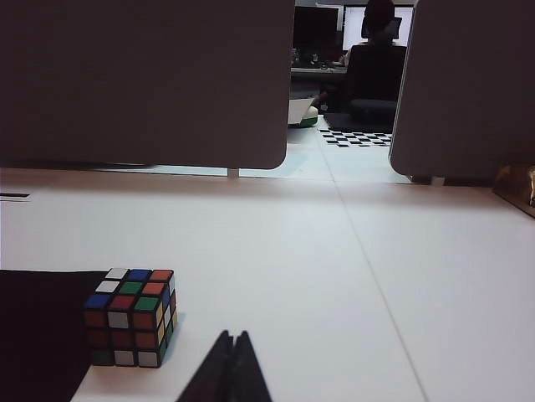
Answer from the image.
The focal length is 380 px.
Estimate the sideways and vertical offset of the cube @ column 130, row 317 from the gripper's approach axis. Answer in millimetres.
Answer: left by 103, down by 150
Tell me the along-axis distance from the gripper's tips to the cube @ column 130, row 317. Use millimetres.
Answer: 140
